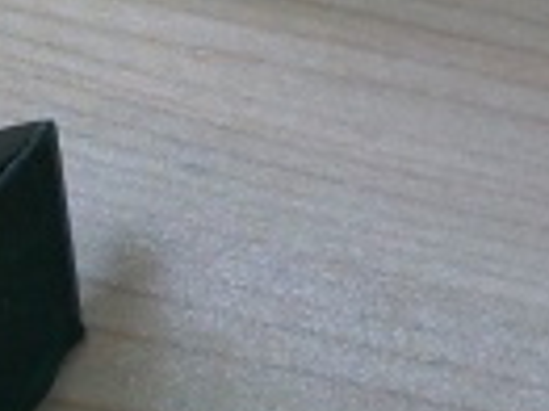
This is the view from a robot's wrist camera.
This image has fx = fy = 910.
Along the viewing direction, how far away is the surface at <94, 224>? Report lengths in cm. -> 10.6 centimetres
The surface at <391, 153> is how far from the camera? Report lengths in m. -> 0.103 metres
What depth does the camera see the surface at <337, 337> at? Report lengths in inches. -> 3.8 inches
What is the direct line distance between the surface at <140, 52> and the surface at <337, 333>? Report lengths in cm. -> 4.2 centimetres
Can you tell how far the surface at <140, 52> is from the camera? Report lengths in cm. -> 11.3 centimetres
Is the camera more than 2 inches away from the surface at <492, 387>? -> Yes
